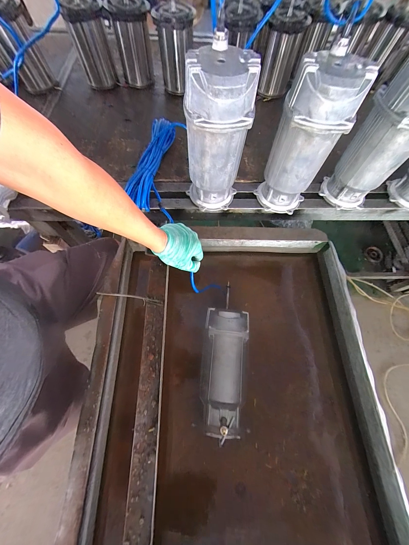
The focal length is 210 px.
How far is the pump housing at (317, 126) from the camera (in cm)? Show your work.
Edge pixels: (348, 37), (267, 210)
Actual size ~ 43.6 cm
Size in the image = sqrt((348 - 267)**2 + (210 - 37)**2) = 191 px
Depth = focal length * actual size / size in the image = 210 * 43.6 / 191 = 47.9 cm
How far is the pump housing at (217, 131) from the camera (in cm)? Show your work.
Edge pixels: (225, 28), (214, 210)
Actual size ~ 40.7 cm
Size in the image = sqrt((225 - 214)**2 + (210 - 28)**2) = 182 px
Depth = focal length * actual size / size in the image = 210 * 40.7 / 182 = 47.0 cm
